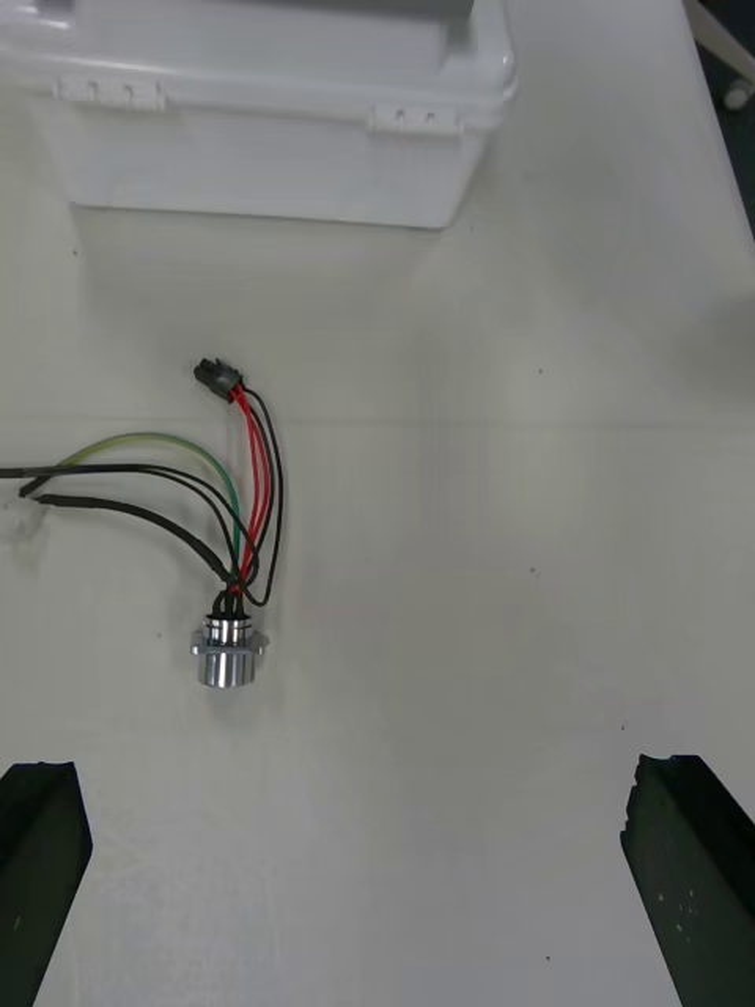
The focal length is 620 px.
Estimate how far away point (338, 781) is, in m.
0.281
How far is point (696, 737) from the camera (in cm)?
31.4
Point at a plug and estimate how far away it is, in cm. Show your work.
Pixel: (216, 379)
Edge pixels: (199, 364), (237, 389)
Span in the image = √((237 − 199)² + (389 − 364)²) = 45 px
Physical span ≈ 2.4 cm
Depth = focal length × physical span / span in the image = 620 × 2.4 / 45 = 33.1 cm
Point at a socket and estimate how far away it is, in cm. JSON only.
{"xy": [228, 652], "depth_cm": 27.9}
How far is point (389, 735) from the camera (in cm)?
29.1
